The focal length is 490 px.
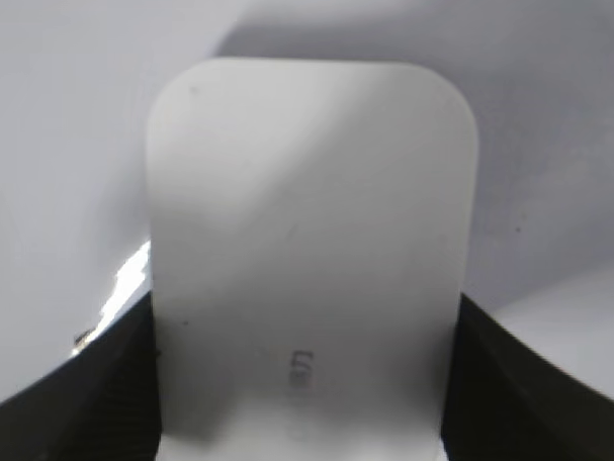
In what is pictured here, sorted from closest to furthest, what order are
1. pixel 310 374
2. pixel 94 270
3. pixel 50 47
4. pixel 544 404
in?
pixel 544 404, pixel 310 374, pixel 50 47, pixel 94 270

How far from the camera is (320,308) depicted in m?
0.10

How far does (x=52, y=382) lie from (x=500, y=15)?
11.7 cm

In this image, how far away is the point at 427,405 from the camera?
10.3 centimetres

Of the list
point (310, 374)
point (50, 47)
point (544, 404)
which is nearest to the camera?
point (544, 404)

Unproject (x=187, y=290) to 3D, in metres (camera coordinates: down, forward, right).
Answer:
(0.012, 0.096, -0.023)

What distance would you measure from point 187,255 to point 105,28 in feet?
0.23

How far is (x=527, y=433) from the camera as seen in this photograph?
73 mm

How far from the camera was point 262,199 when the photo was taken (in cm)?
9.0

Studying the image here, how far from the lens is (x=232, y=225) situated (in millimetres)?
92

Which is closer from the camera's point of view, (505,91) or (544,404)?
(544,404)

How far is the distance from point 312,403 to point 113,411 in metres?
0.04

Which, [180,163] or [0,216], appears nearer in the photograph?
[180,163]

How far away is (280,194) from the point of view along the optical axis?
0.295ft

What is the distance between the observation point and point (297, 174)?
8.9 cm

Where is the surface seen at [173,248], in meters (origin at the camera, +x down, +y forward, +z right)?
(0.003, 0.095, -0.025)

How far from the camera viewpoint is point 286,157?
3.47 inches

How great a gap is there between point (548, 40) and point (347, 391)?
0.09 meters

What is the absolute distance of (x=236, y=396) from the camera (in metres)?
0.10

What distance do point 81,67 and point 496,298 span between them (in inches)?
5.04

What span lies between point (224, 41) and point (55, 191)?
0.217 feet

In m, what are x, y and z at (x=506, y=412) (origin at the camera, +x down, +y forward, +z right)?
(0.029, 0.080, 0.031)

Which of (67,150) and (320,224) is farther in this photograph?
(67,150)
